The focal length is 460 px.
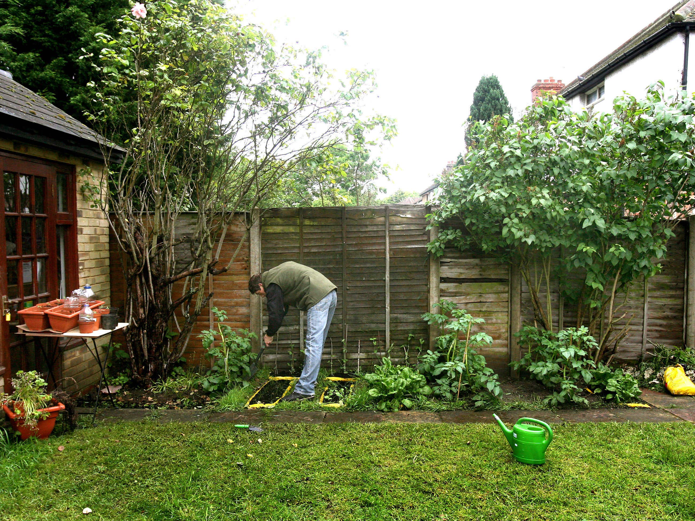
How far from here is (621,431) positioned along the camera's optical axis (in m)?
4.05

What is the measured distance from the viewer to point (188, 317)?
5.67 metres

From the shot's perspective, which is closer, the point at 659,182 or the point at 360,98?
the point at 659,182

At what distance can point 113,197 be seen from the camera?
21.3 feet

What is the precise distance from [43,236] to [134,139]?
1.37 m

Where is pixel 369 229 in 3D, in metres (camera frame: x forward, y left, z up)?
(5.87, -0.28, 0.40)

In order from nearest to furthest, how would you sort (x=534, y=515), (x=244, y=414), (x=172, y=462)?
(x=534, y=515) < (x=172, y=462) < (x=244, y=414)

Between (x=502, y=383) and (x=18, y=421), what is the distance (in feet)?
16.2

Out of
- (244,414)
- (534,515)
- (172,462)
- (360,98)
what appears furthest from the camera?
(360,98)

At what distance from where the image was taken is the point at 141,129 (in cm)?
512

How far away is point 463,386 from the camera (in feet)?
16.7

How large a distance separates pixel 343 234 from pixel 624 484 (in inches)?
153

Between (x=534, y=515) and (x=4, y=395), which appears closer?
(x=534, y=515)

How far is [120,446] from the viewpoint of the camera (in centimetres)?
386

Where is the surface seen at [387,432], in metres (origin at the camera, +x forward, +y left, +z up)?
(4.13, -0.36, -1.56)

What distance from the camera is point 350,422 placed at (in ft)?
14.4

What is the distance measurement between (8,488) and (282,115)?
4328 millimetres

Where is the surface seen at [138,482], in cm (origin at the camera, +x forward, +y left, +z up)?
(329, 148, -158)

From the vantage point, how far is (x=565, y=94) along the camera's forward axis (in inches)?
575

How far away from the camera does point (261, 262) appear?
591 centimetres

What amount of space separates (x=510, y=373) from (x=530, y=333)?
0.65 meters

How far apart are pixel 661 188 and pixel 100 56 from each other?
5948 millimetres
